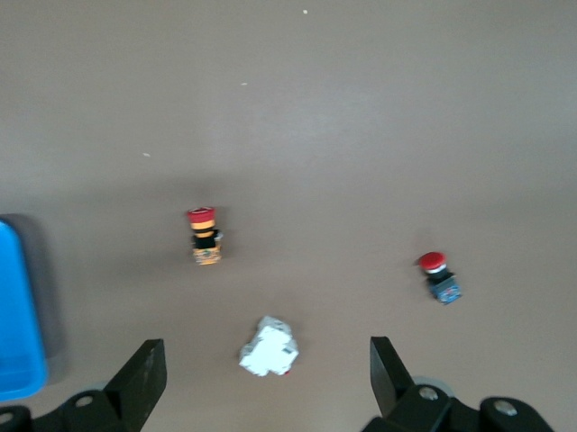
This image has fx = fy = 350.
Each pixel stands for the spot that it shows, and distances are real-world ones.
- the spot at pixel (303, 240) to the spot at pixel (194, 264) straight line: 166 mm
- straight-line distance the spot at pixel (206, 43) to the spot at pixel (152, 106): 111 mm
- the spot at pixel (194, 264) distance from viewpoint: 519 mm
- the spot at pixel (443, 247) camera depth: 556 mm
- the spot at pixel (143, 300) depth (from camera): 520 mm
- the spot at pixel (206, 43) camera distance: 465 mm
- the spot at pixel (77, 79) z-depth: 457 mm
